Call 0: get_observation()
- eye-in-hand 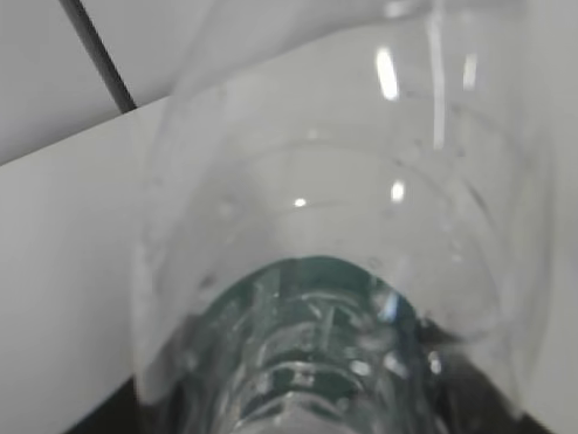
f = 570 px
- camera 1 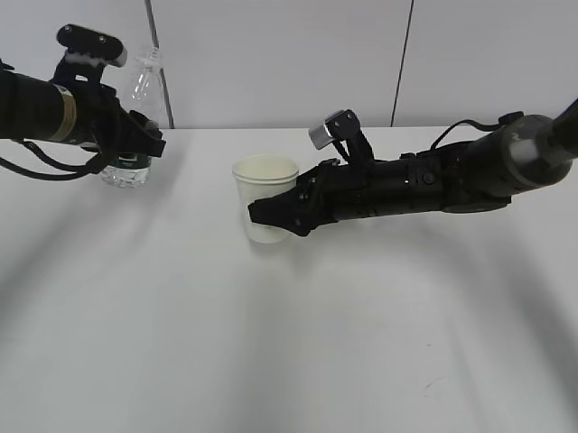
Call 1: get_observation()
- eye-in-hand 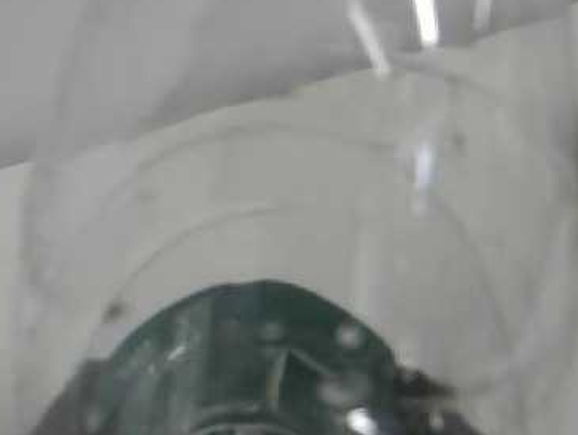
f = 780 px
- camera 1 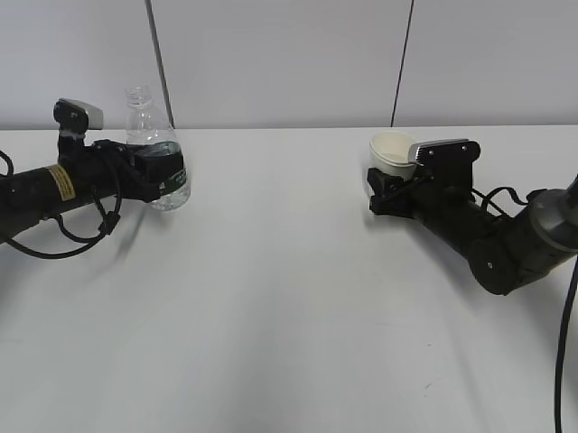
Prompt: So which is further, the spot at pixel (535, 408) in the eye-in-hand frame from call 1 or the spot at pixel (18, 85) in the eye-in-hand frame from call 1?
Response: the spot at pixel (18, 85) in the eye-in-hand frame from call 1

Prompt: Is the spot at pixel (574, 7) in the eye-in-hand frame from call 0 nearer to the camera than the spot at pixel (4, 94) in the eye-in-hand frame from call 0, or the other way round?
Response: the spot at pixel (4, 94) in the eye-in-hand frame from call 0

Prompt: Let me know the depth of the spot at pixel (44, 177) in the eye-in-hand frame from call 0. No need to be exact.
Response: 0.30 m

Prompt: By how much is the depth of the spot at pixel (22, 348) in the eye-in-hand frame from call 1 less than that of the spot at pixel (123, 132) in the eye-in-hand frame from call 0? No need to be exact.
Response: 0.10 m

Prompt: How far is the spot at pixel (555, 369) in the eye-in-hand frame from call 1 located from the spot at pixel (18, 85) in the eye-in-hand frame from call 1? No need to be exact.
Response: 0.20 m

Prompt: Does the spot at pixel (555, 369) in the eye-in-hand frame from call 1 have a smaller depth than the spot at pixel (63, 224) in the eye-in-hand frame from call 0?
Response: yes

